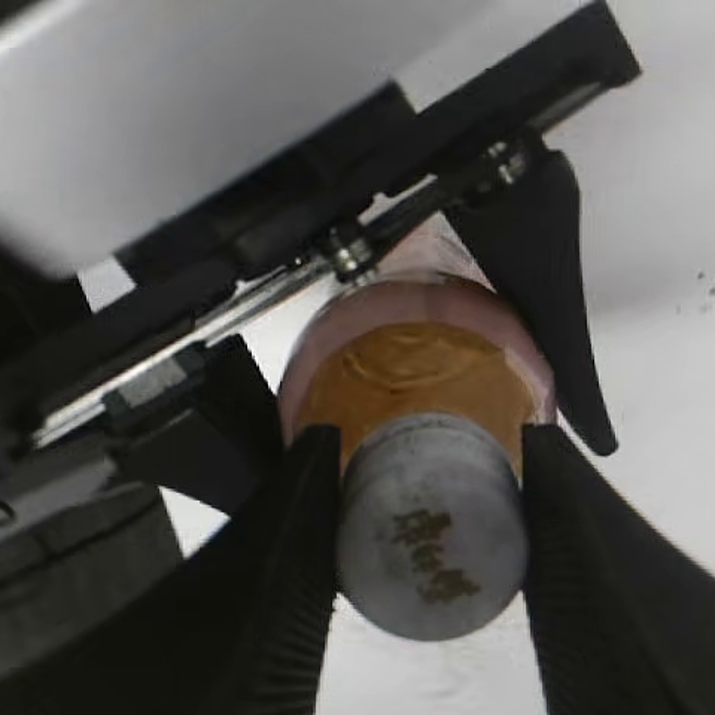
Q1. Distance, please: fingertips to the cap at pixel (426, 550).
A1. 2.4 cm.

